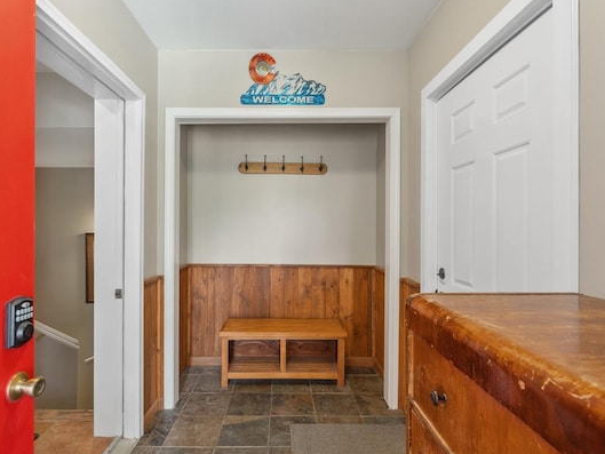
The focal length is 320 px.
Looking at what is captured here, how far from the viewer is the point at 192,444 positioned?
74.8 inches

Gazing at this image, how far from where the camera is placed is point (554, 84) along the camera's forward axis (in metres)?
1.09

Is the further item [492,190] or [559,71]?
[492,190]

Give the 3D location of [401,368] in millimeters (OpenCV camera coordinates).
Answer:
(707, 1022, 2308)

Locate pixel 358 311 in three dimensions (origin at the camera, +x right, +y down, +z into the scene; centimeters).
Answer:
(54, 83, 313)

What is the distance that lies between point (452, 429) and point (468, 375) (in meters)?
0.16

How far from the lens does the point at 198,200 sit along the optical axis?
3070 millimetres

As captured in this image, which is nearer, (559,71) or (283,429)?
(559,71)

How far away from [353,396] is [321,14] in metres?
2.72

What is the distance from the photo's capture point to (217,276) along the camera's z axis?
307 cm

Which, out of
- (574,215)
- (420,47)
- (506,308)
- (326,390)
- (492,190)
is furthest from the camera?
(326,390)

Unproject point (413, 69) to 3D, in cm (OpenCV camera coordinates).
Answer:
(76, -109, 226)

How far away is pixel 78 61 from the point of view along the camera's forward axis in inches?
56.5

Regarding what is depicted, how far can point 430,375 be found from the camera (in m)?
0.73

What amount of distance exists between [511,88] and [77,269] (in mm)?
3889

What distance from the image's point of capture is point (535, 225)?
1228 millimetres

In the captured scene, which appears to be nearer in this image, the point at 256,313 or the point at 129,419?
the point at 129,419

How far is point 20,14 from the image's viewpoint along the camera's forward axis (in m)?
0.79

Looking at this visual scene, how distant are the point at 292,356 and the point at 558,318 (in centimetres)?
254

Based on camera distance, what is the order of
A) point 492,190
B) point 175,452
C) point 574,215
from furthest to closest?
point 175,452 → point 492,190 → point 574,215

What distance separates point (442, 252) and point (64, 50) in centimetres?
216

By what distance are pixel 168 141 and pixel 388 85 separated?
164 centimetres

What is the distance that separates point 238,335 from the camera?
254cm
